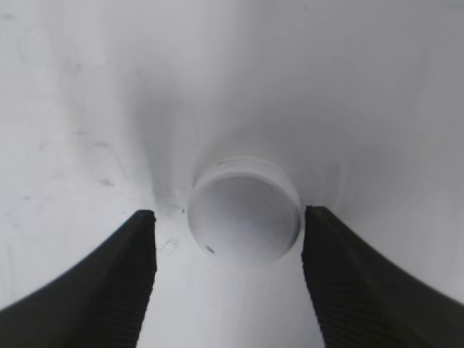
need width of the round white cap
Around 1.4 inches
